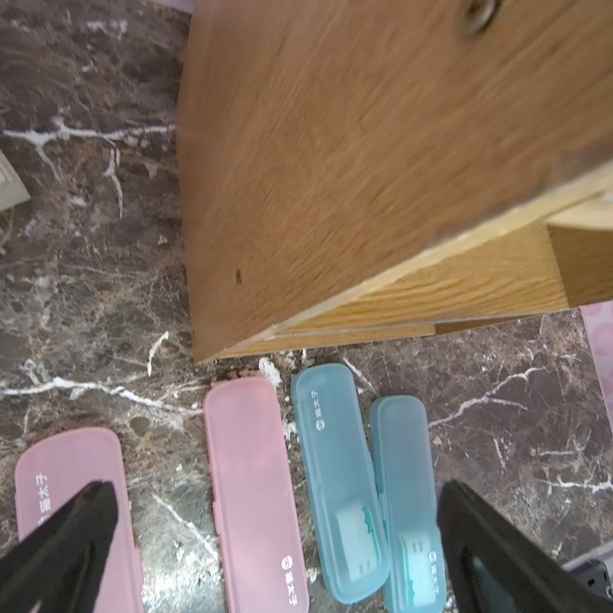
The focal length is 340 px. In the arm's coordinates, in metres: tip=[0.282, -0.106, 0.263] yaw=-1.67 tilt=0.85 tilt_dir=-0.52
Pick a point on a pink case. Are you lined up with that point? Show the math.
Pink case: at (254, 509)
Where the gripper would land if lowered vertically: (159, 438)
Offset right in the picture: about 0.087 m
Offset up in the picture: about -0.060 m
Picture right, in the arm's axes = (cos(yaw), sin(yaw)) = (cos(-1.67), sin(-1.67)) = (-0.099, -0.995)
Picture up, in the arm's axes = (-sin(yaw), cos(yaw)) = (0.995, -0.099)
Move = offset right * picture right + offset up * picture up = 0.087 * (-0.099, -0.995) + (-0.060) * (0.995, -0.099) = (-0.068, -0.081) m
Target = tip + move = (0.282, -0.106) + (-0.068, -0.081) = (0.214, -0.187) m
Length of the move = sqrt((-0.068)^2 + (-0.081)^2) = 0.106 m
Lined up (within 0.02 m)? 0.106 >= 0.02, so no
